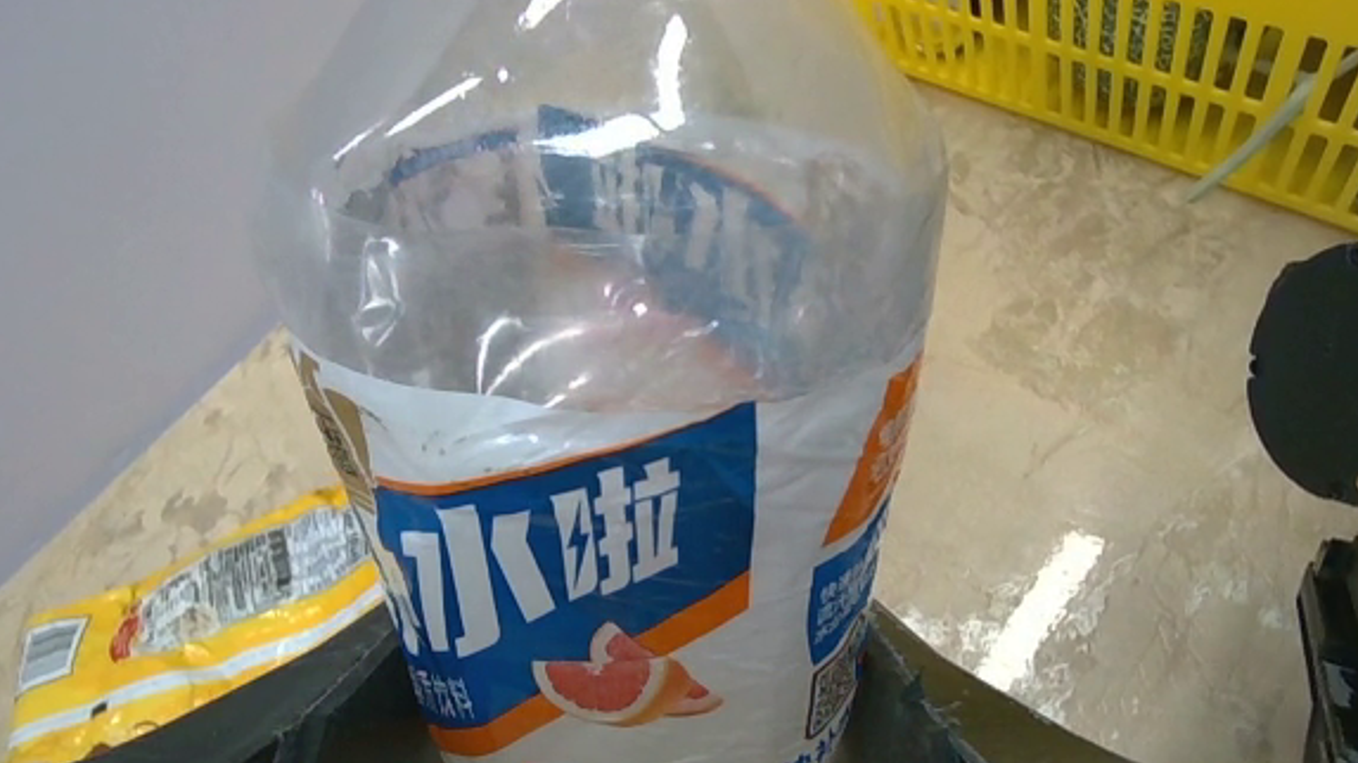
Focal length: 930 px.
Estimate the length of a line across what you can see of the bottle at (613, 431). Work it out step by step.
Real size ≈ 5.6 cm
Opposite edges: (305, 388), (896, 472)
Apparent size = √((896 - 305)² + (472 - 388)²) = 597 px
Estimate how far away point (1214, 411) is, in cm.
42.4
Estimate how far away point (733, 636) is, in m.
0.091
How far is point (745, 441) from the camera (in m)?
0.077
